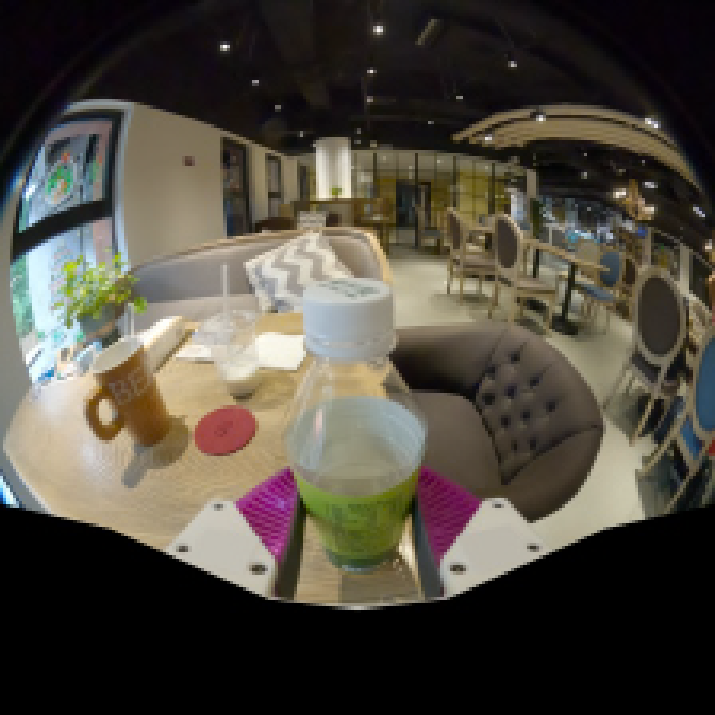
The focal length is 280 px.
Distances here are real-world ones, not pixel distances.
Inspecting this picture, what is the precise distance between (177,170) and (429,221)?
5.384 metres

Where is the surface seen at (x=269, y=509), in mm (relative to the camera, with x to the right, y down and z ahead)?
(-35, 61, 94)

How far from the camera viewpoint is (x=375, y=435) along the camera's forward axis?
0.086m

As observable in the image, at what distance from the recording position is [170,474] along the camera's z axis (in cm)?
25.4

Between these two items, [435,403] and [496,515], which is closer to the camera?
[496,515]

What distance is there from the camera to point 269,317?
647 millimetres

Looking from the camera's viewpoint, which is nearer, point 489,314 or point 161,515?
point 161,515

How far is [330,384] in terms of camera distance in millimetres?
86

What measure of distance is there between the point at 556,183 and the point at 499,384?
631.5 cm

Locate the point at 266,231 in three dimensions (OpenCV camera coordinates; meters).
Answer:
(-1.327, -1.783, 3.559)

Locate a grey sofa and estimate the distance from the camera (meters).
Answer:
(240,272), 1.465 meters

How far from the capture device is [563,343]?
6.442 feet

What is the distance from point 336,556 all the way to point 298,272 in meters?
1.243

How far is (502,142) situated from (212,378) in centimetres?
609.0

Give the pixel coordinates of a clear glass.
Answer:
(228, 346)

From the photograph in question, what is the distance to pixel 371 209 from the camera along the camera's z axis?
194.48 inches

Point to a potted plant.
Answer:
(97, 295)

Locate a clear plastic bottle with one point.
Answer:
[352,432]

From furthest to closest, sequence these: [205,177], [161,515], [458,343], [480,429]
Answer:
[205,177]
[458,343]
[480,429]
[161,515]

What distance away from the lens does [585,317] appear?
2.398 meters

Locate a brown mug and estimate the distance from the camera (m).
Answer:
[129, 391], 0.243 m

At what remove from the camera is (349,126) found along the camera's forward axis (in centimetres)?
383.5

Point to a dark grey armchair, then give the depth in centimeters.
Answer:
(512,400), 60.5 centimeters
